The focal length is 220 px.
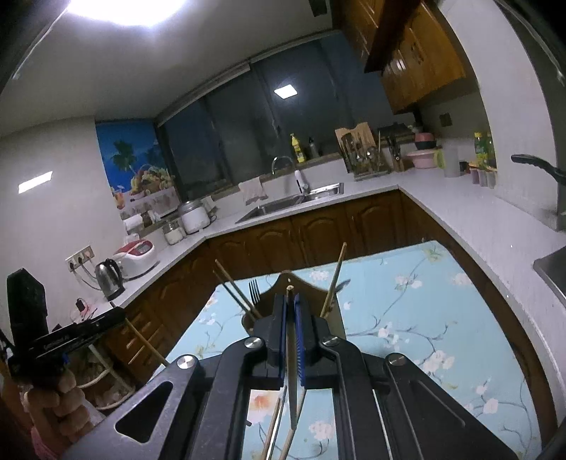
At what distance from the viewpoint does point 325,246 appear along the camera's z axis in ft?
4.642

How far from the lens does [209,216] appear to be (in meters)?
2.114

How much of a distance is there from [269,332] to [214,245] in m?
1.642

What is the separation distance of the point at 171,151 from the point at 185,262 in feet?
5.244

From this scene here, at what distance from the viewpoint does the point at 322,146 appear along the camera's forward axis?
5.833 feet

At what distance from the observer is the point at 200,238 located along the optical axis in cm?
161.5

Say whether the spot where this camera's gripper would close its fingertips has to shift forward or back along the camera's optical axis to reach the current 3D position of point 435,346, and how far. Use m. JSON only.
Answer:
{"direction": "forward", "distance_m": 0.149}

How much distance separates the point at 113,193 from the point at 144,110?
1.016 m

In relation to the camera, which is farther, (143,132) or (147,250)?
(143,132)

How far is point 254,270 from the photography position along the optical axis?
5.359ft

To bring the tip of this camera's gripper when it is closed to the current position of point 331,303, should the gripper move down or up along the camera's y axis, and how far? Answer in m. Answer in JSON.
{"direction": "down", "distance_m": 0.049}

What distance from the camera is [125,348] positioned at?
2.617 feet

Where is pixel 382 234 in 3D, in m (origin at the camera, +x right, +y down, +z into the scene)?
(0.603, -0.051, 1.286)

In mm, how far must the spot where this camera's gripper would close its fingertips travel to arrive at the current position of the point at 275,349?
54

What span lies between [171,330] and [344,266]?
111.3 centimetres

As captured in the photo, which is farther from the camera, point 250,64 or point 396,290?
point 250,64

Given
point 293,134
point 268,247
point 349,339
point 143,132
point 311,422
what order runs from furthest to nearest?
point 143,132 > point 293,134 > point 268,247 > point 349,339 > point 311,422

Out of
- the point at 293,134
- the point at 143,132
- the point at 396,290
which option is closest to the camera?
the point at 396,290

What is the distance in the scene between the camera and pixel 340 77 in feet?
4.916

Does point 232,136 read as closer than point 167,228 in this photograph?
No

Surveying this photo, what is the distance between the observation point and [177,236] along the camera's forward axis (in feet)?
5.858

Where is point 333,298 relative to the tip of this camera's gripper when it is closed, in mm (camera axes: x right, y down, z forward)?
(66, 44, 176)

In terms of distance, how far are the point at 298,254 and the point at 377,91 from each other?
158.8 centimetres

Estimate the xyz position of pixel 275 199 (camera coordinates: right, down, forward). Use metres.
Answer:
(-0.112, -0.393, 1.947)

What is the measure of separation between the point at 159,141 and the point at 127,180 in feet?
2.470

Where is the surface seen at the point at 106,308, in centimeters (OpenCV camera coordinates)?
(-100.2, 36.2, 85.2)

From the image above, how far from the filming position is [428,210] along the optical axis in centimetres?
67.8
